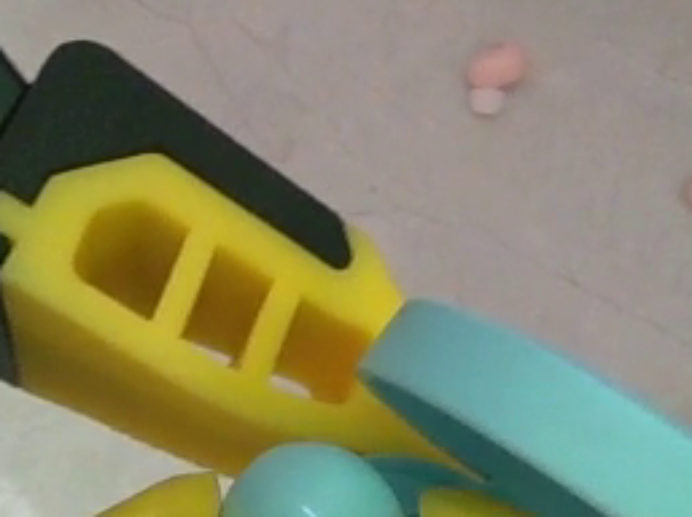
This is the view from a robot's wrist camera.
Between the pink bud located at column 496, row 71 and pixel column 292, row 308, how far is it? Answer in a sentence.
In the real scene, pixel column 292, row 308 and the pink bud located at column 496, row 71 are separated by 27.0 centimeters, point to point.

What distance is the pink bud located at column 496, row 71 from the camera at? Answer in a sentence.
The camera is separated from the pink bud located at column 496, row 71 by 36.7 centimeters.

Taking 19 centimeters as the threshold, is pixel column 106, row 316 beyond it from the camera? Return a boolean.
false

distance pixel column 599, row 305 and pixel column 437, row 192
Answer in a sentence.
The 3D distance between pixel column 599, row 305 and pixel column 437, row 192 comes to 6.7 centimeters.

